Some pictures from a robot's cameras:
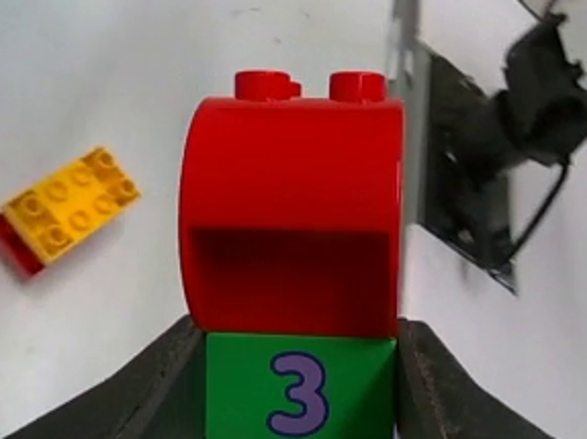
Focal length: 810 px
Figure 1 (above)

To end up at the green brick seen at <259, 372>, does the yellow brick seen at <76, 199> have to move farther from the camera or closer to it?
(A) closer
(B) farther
(A)
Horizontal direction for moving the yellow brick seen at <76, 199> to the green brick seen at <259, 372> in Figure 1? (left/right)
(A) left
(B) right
(B)
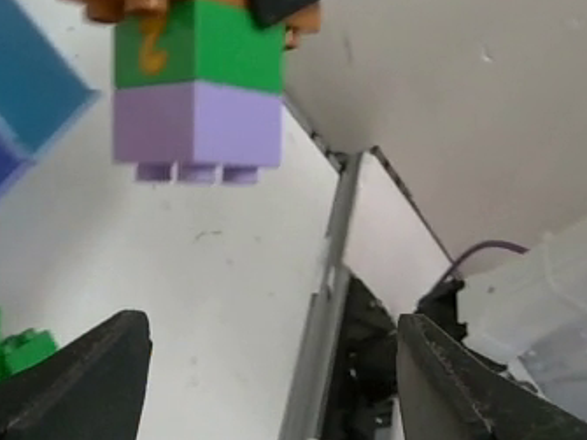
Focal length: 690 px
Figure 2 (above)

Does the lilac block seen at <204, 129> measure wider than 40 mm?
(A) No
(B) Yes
(A)
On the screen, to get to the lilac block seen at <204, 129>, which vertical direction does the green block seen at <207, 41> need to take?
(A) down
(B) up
(A)
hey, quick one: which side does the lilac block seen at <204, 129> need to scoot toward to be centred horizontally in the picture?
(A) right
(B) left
(A)
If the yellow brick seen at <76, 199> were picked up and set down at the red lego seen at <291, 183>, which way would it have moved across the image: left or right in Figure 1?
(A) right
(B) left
(A)
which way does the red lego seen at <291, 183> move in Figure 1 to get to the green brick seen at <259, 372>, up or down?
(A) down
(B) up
(A)
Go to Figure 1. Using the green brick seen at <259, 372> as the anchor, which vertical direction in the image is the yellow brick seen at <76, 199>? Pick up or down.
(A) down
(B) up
(B)
